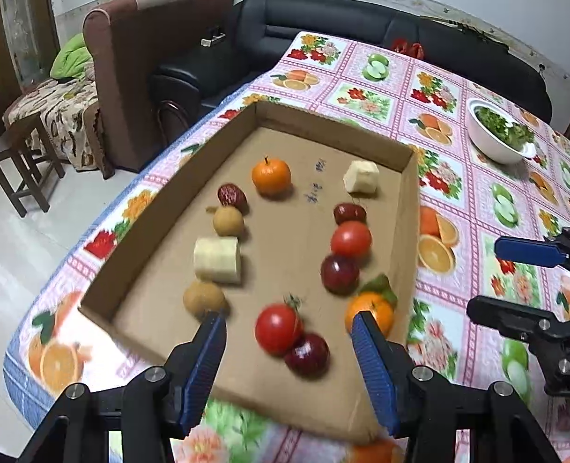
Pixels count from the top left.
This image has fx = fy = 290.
additional distance point column 366, row 99 beyond the tomato at column 277, row 328	11 inches
the cardboard tray at column 410, row 216 camera distance	10 inches
viewer distance to point column 287, row 409	6 inches
Distance (the cardboard tray at column 410, row 216, point column 107, row 164)	63 inches
point column 357, row 306 camera depth	7 inches
point column 107, row 164 depth from viewpoint	54 inches
range the tomato at column 277, row 328 to point column 357, row 306	2 inches
